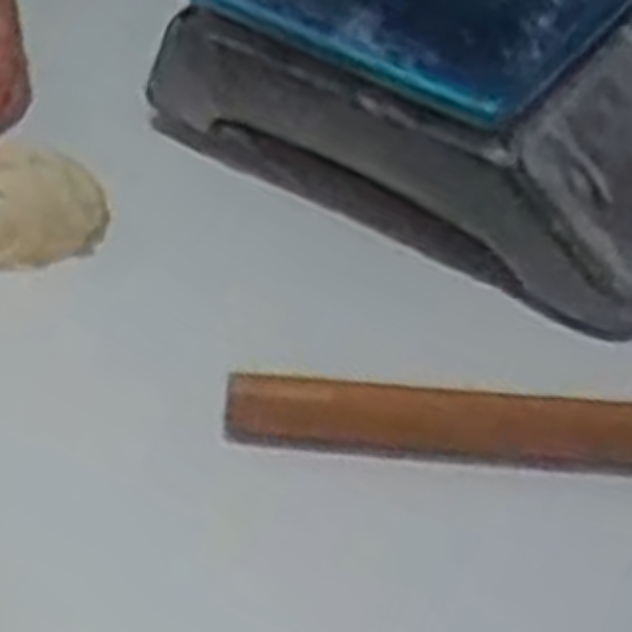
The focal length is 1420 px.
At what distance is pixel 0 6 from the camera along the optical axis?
0.966 m

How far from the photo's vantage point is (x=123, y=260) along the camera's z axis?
87.6 centimetres

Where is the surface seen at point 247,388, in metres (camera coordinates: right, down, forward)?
(-0.036, 0.038, 0.738)

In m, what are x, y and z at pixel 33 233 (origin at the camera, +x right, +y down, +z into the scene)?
(-0.166, -0.048, 0.835)

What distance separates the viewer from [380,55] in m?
0.826

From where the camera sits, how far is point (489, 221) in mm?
821

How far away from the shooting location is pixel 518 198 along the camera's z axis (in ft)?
2.645

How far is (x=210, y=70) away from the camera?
0.899m

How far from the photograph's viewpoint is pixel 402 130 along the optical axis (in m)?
0.832

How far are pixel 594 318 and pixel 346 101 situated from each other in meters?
0.192

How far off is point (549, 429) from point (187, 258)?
0.254 metres

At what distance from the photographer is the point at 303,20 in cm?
85.7

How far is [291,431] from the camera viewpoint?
0.746m

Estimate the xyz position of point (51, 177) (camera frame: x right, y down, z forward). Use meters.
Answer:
(-0.154, -0.080, 0.830)
